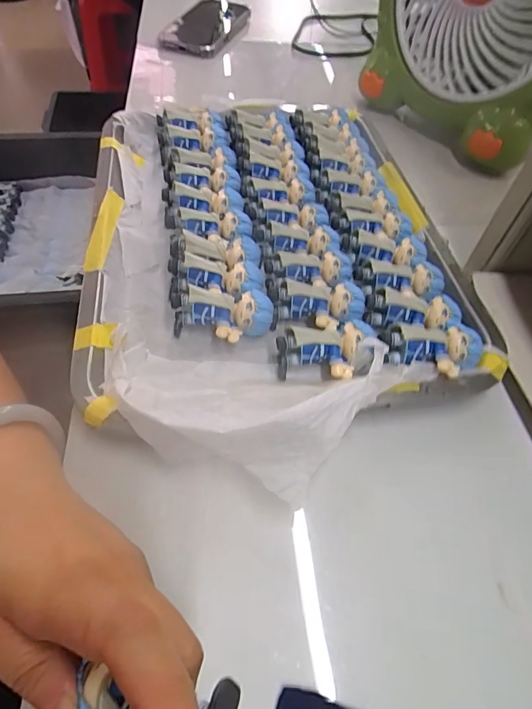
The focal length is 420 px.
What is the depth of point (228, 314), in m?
0.250
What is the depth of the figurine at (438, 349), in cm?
24.9
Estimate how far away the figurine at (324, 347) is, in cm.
25.2
